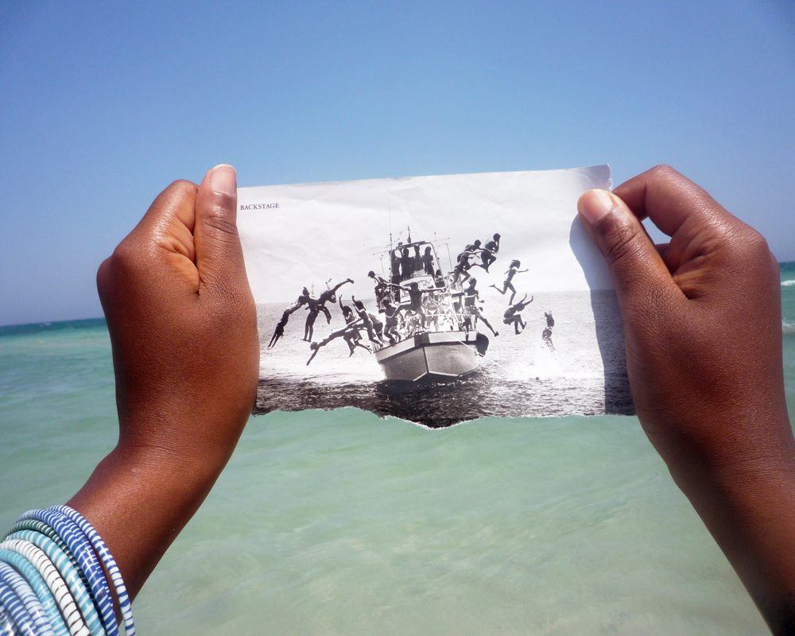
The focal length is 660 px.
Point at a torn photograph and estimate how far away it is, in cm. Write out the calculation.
Pixel: (435, 296)
Edge pixels: (250, 280), (619, 318)
Apparent size = √((619 − 250)² + (318 − 280)²) = 371 px
Real size ≈ 18.5 cm
Depth = focal length × real size ÷ apparent size = 660 × 18.5 ÷ 371 = 32.9 cm
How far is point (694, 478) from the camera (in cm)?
25.2
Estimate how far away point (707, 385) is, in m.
0.247
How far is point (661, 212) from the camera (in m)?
0.275
